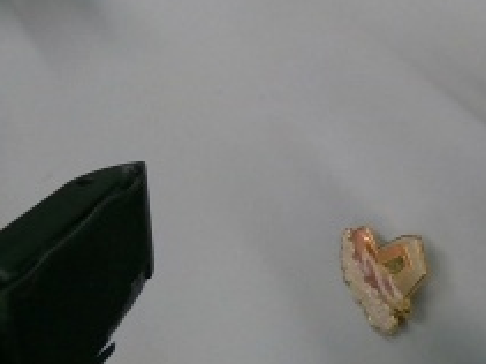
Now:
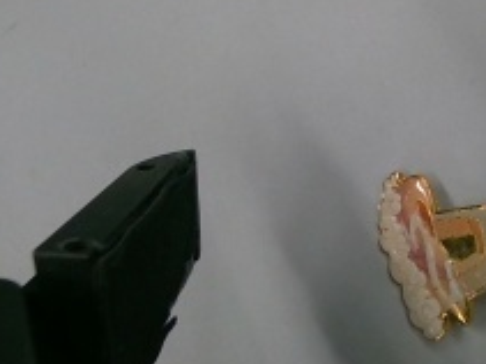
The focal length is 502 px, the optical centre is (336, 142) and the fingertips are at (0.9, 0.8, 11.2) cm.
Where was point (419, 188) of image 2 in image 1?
[365, 235]
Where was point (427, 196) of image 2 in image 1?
[370, 239]
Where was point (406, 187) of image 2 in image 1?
[356, 236]
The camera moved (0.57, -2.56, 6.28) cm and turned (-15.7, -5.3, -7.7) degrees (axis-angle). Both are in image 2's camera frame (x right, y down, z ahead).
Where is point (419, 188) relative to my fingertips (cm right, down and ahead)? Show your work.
Same point in image 1: (365, 235)
Lens distortion: small
Corrected for the turn = (365, 235) rotated by (15.7, 5.3, 7.7) degrees = (408, 103)
Shift in y = 103 - 188 = -85 px
Pixels from centre = 103 - 142 = -39 px
Depth = (focal length × move down - pixels from centre × move ahead) / shift = (502 × (-2.56) - (-39) × 6.28) / (-85) = (-1285.12 - (-244.92)) / (-85) = -1040.2 / (-85) = 12.2 cm
Right of the camera = (x - centre x) × depth / focal length = (419 - 336) × 12.2 / 502 = 2.0 cm
Down from the camera = (y - centre y) × depth / focal length = (188 - 142) × 12.2 / 502 = 1.1 cm
From the fingertips = (right, down, depth) - fingertips = (2.0, 1.1, 12.2) - (0.9, 0.8, 11.2) = (1.1, 0.3, 1.0) cm
Between the fingers? maybe
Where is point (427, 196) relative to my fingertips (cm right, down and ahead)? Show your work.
Same point in image 1: (370, 239)
Lens distortion: small
Corrected for the turn = (370, 239) rotated by (15.7, 5.3, 7.7) degrees = (412, 108)
Shift in y = 108 - 196 = -88 px
Pixels from centre = 108 - 142 = -34 px
Depth = (focal length × move down - pixels from centre × move ahead) / shift = (502 × (-2.56) - (-34) × 6.28) / (-88) = (-1285.12 - (-213.52)) / (-88) = -1071.6 / (-88) = 12.2 cm
Right of the camera = (x - centre x) × depth / focal length = (427 - 336) × 12.2 / 502 = 2.2 cm
Down from the camera = (y - centre y) × depth / focal length = (196 - 142) × 12.2 / 502 = 1.3 cm
From the fingertips = (right, down, depth) - fingertips = (2.2, 1.3, 12.2) - (0.9, 0.8, 11.2) = (1.3, 0.5, 1.0) cm
Between the fingers? maybe
